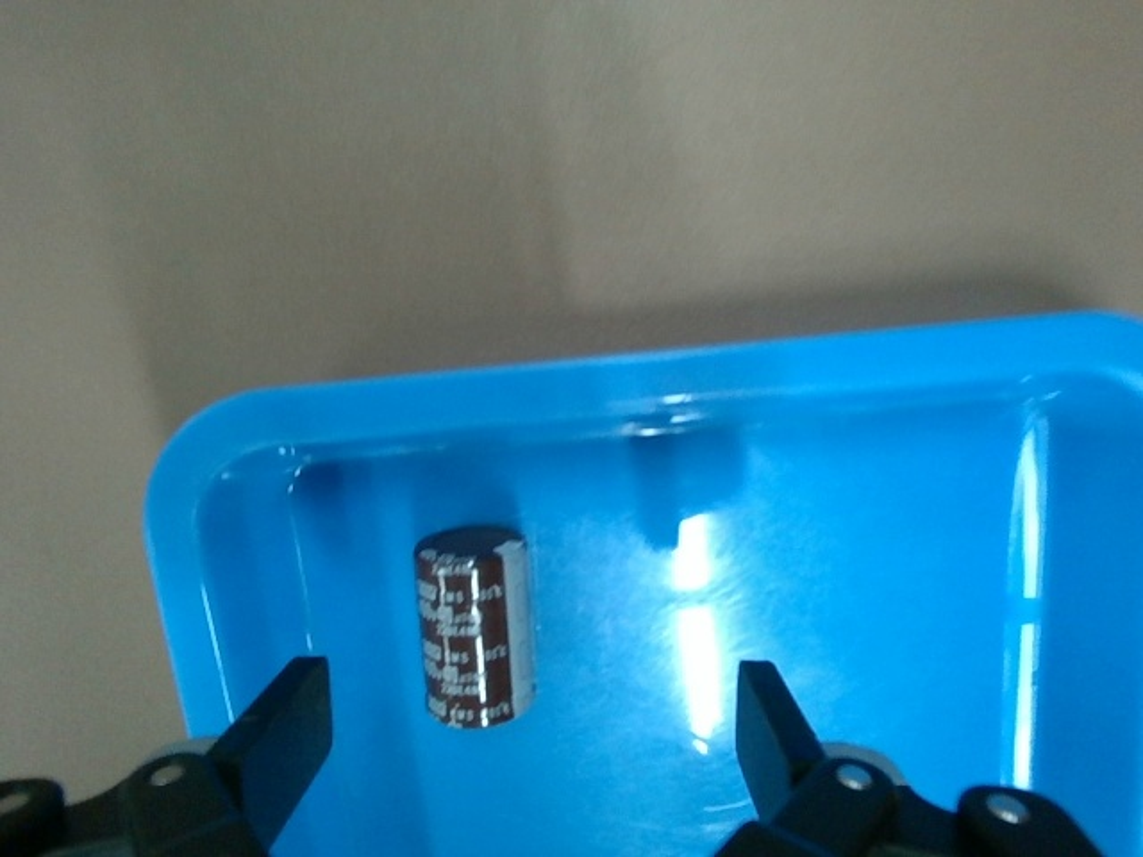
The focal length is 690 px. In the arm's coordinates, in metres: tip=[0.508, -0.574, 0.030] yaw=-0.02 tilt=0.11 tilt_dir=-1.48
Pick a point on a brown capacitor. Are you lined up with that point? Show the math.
Brown capacitor: pixel (475, 627)
Spot straight below the gripper: (537, 657)
Error right in the image: about -0.014 m
Error up in the image: about 0.013 m
Image right, in the arm's axes = (cos(yaw), sin(yaw)) = (cos(-0.02), sin(-0.02)) = (1.000, -0.020)
Image up, in the arm's axes = (-sin(yaw), cos(yaw)) = (0.020, 1.000)
Move = error right * image right + error up * image up = -0.014 * (1.000, -0.020) + 0.013 * (0.020, 1.000) = (-0.014, 0.013) m
Goal = tip + move = (0.508, -0.574) + (-0.014, 0.013) = (0.494, -0.561) m
Length of the move = sqrt((-0.014)^2 + 0.013^2) = 0.019 m
Lined up (within 0.02 m)? 0.019 < 0.02, so yes
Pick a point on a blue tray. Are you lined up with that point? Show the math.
Blue tray: pixel (893, 516)
Spot straight below the gripper: (537, 657)
Error right in the image: about 0.102 m
Error up in the image: about 0.031 m
Image right, in the arm's axes = (cos(yaw), sin(yaw)) = (cos(-0.02), sin(-0.02)) = (1.000, -0.020)
Image up, in the arm's axes = (-sin(yaw), cos(yaw)) = (0.020, 1.000)
Move = error right * image right + error up * image up = 0.102 * (1.000, -0.020) + 0.031 * (0.020, 1.000) = (0.103, 0.029) m
Goal = tip + move = (0.508, -0.574) + (0.103, 0.029) = (0.611, -0.545) m
Length of the move = sqrt(0.103^2 + 0.029^2) = 0.107 m
Lined up (within 0.02 m)? 0.107 >= 0.02, so no
